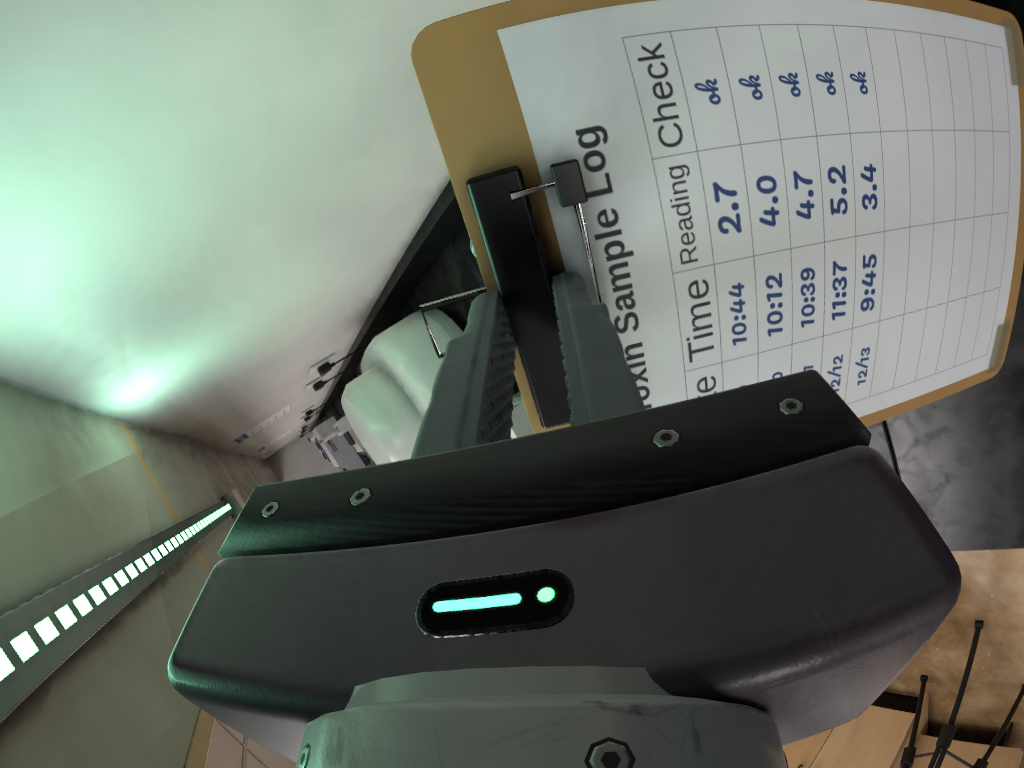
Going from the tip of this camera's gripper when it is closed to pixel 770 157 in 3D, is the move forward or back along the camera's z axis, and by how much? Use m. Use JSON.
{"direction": "back", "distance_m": 0.035}

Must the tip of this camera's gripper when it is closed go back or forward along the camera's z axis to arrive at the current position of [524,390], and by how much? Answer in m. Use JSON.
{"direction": "forward", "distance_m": 0.020}

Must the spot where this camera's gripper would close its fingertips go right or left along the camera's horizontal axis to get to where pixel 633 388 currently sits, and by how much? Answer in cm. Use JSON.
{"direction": "right", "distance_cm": 1.8}

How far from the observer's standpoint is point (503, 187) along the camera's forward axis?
0.503ft

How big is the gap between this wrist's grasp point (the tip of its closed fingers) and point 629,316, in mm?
39

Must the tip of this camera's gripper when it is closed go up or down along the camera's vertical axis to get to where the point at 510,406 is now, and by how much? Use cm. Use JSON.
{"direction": "down", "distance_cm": 3.6}

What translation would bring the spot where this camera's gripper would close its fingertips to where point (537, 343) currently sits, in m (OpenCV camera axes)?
(0.002, 0.013, 0.001)

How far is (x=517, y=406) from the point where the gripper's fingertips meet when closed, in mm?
602

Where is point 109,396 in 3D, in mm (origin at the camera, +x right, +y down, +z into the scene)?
(-505, 16, 445)

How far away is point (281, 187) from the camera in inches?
13.42

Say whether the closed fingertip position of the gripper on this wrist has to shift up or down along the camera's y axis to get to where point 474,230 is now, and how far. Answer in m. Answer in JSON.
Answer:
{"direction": "up", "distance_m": 0.027}

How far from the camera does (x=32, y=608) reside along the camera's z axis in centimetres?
14.5

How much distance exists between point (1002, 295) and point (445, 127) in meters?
0.32

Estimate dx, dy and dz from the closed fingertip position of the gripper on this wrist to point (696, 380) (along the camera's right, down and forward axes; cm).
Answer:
(7.4, 2.7, 1.6)

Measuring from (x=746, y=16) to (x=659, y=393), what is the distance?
0.530 ft

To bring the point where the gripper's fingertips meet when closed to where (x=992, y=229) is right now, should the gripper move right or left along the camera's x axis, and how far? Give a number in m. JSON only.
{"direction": "right", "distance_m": 0.250}

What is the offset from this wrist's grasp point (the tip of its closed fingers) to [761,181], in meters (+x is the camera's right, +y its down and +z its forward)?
(0.088, -0.049, -0.030)

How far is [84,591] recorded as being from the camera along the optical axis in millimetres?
211

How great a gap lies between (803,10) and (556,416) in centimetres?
20.0

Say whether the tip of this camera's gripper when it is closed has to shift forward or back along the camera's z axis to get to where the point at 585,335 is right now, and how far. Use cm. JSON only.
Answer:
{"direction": "back", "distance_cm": 5.9}
